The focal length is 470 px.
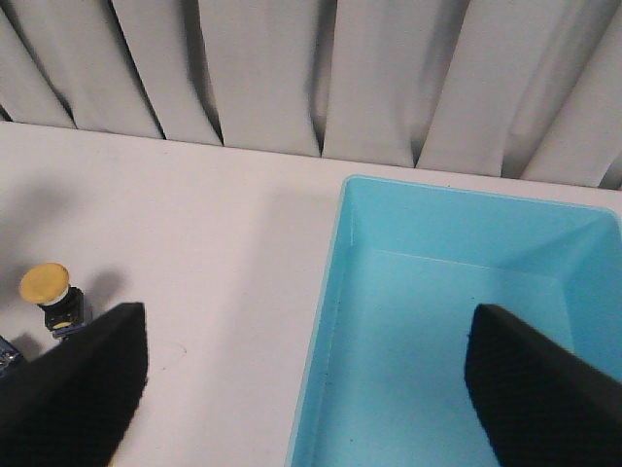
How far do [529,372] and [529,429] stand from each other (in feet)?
0.035

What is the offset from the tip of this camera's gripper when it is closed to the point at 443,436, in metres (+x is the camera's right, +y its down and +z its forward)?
(0.104, 0.141, 0.271)

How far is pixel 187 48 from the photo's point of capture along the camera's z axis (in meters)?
0.485

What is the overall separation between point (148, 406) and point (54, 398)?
36.8 centimetres

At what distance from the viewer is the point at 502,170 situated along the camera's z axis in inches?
22.39

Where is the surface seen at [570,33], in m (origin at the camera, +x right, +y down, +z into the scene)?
(0.223, -0.165, 0.419)

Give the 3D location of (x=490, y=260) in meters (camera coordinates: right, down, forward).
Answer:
(0.176, 0.037, 0.478)

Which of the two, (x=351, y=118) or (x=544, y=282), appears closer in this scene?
(x=544, y=282)

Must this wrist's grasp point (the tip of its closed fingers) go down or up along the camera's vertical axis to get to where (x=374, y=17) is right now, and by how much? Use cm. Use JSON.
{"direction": "up", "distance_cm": 21.1}

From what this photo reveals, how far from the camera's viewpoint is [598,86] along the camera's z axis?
1.423 feet

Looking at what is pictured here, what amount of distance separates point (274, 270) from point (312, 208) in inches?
3.63

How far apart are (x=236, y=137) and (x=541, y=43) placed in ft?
1.128

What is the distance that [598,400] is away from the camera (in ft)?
0.245

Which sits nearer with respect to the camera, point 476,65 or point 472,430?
point 472,430

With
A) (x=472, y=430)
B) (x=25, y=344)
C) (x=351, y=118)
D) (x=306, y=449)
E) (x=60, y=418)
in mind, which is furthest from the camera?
(x=351, y=118)

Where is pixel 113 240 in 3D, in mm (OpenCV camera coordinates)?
(-216, 19, 514)

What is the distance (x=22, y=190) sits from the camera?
0.557m

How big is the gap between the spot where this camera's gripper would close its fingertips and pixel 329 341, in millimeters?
315

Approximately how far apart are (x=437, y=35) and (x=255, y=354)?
0.338 metres

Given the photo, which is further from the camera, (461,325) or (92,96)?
(92,96)

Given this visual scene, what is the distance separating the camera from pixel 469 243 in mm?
465

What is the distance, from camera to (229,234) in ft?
1.704

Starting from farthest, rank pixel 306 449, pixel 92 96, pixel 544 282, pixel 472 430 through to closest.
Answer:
pixel 92 96 > pixel 544 282 > pixel 472 430 > pixel 306 449

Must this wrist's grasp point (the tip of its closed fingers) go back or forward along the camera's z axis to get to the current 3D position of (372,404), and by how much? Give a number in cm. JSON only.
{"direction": "forward", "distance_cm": 28.6}

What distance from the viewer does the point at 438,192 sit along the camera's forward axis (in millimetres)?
423

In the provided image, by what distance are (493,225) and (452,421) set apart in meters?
0.175

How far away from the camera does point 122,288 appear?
1.565 ft
